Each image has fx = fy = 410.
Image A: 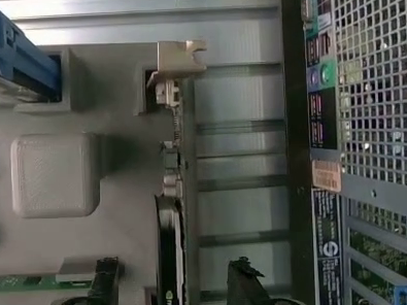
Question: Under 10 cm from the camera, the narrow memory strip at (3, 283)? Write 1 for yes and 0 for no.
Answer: 0

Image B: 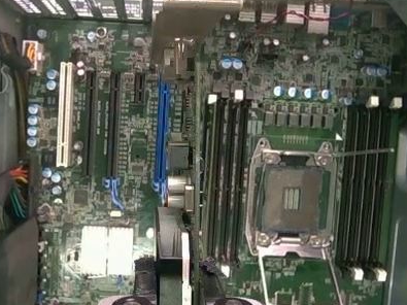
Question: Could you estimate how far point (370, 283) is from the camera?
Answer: About 37.9 cm

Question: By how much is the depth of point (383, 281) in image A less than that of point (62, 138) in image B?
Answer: 8.9 cm

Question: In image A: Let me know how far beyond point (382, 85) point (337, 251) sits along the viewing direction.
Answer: About 8.5 cm

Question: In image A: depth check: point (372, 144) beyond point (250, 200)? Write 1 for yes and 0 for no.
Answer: 0

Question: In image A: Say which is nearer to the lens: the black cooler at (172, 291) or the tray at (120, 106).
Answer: The black cooler

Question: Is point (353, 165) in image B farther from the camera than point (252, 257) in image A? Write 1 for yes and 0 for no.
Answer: 1

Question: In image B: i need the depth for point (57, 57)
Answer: About 32.9 cm

